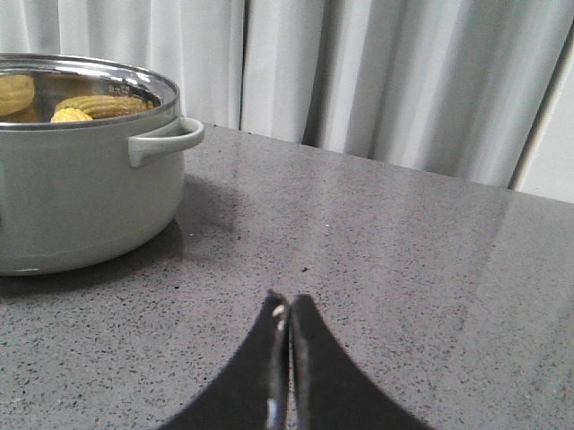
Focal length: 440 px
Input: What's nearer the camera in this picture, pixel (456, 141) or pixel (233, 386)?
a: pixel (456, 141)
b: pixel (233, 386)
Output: b
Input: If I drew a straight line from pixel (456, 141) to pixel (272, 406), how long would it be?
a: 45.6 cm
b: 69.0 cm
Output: b
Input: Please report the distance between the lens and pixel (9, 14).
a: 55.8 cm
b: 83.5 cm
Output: b
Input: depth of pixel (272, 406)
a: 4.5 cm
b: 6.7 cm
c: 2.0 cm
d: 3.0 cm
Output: b
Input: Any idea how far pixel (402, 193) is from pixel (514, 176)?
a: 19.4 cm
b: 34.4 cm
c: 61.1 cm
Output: a
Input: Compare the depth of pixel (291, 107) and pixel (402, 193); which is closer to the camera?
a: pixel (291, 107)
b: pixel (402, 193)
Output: b
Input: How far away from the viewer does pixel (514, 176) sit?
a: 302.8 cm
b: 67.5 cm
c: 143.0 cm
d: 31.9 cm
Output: b
